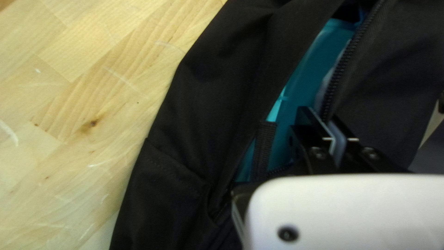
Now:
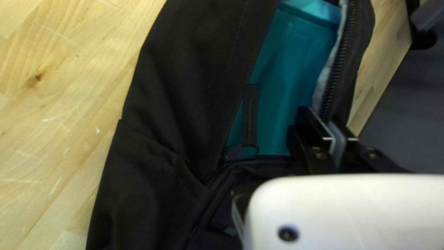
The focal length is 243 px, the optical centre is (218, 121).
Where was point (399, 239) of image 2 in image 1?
on the gripper
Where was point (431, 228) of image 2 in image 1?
on the gripper
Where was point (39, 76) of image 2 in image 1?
[95, 122]
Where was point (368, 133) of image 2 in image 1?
hidden
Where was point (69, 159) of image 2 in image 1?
[105, 206]
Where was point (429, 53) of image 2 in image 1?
out of view
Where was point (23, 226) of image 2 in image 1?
out of view
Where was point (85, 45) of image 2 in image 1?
[147, 92]
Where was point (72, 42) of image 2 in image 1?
[135, 88]
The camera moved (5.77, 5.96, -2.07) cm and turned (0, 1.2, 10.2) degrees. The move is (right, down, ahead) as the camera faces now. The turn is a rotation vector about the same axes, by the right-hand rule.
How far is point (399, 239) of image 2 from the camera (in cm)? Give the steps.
Same point in image 1: it moves with the camera, so can't triangulate
Depth ≈ 6.2 cm
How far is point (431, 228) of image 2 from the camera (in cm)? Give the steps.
Same point in image 1: it moves with the camera, so can't triangulate
Depth ≈ 6.4 cm
